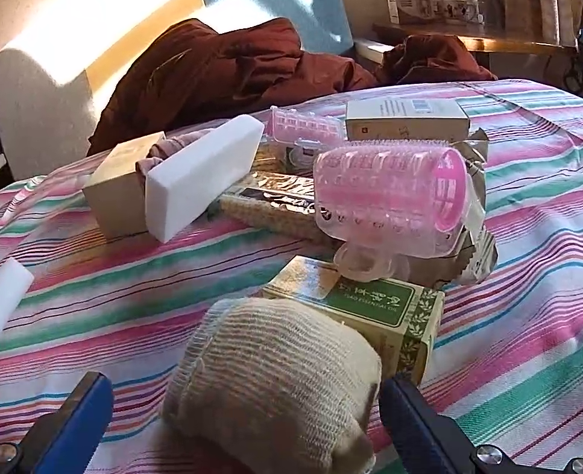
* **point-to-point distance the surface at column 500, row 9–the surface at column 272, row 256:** 159.8 centimetres
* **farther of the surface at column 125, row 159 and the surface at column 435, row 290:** The surface at column 125, row 159
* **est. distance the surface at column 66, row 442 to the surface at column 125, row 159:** 26.2 centimetres
